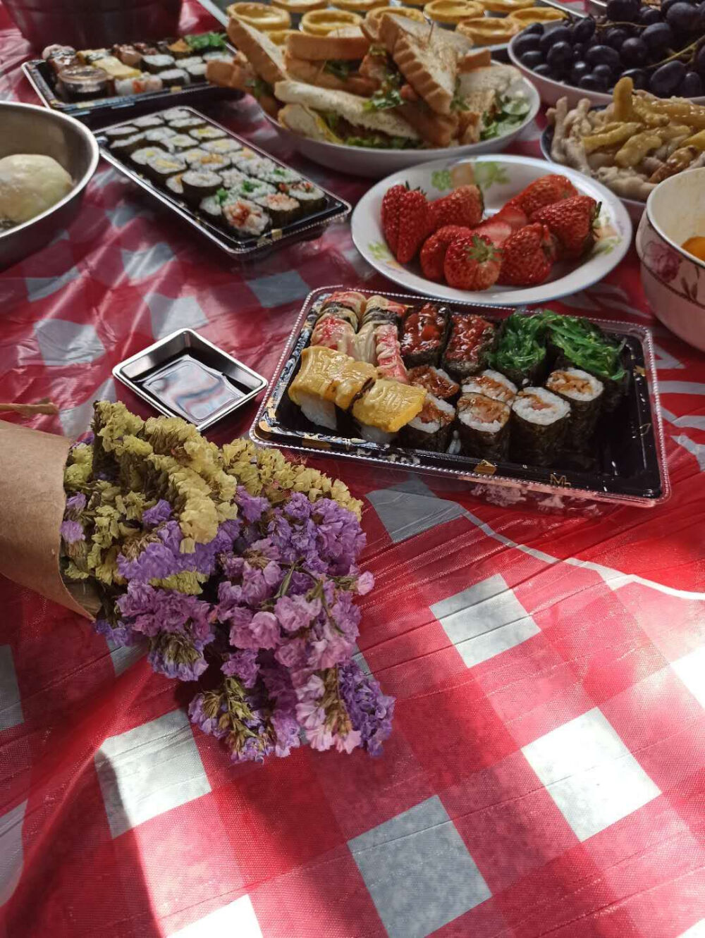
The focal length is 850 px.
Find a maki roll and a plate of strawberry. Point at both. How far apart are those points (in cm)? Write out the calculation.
Maki roll: pixel (578, 403), depth ≈ 45.8 cm
Plate of strawberry: pixel (492, 230), depth ≈ 58.5 cm
Offset in the image plane ≈ 13.2 cm
Depth offset = 58.5 − 45.8 = 12.7 cm
Total distance = √(offset in the image plane² + depth offset²) = √(13.2² + 12.7²) = 18.3 cm
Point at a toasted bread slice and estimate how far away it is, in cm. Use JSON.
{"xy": [344, 109], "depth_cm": 67.7}
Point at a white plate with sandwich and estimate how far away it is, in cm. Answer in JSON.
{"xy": [380, 96], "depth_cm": 68.6}
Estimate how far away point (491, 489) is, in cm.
45.6
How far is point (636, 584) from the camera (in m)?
0.42
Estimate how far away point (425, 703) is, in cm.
38.7
